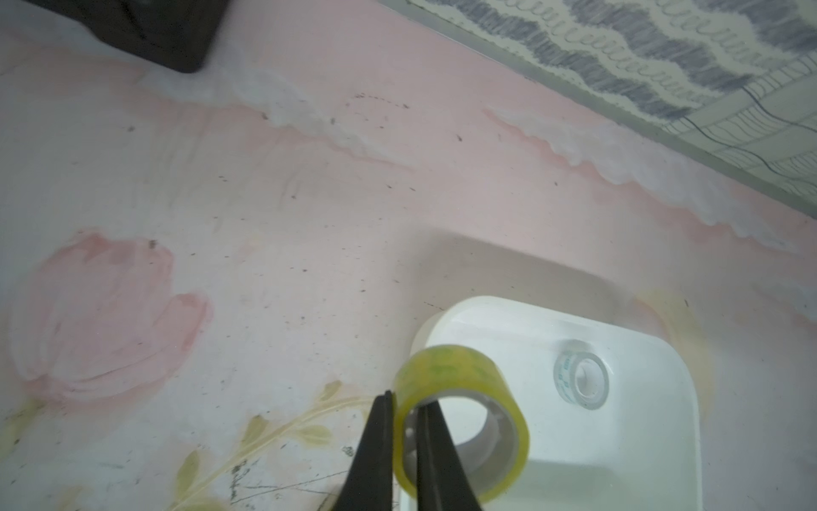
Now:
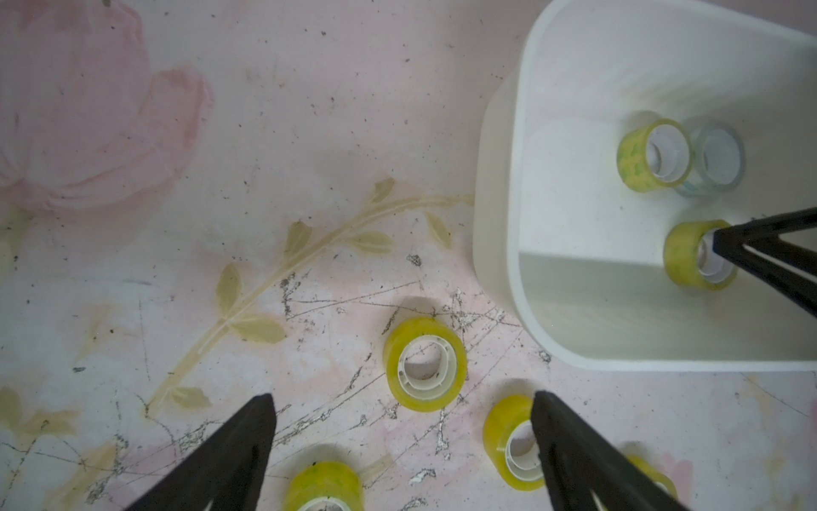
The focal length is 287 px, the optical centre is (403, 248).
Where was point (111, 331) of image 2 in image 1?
[76, 510]
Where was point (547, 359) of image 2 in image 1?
out of view
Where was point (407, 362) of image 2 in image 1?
out of view
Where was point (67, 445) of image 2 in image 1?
out of view
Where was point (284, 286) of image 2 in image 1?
[235, 472]
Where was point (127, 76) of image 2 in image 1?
[152, 297]
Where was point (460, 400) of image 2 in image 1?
out of view
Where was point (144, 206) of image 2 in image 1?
[136, 399]
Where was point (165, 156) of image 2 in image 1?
[164, 359]
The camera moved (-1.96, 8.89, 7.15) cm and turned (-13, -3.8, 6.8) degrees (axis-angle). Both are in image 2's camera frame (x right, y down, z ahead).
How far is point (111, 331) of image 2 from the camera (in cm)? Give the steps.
In image 1: (76, 510)
Lens distortion: small, but non-square pixels can throw off triangulation
Depth ≈ 15.0 cm
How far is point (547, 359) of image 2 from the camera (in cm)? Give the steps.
In image 1: out of view, so can't triangulate
Depth ≈ 19.9 cm
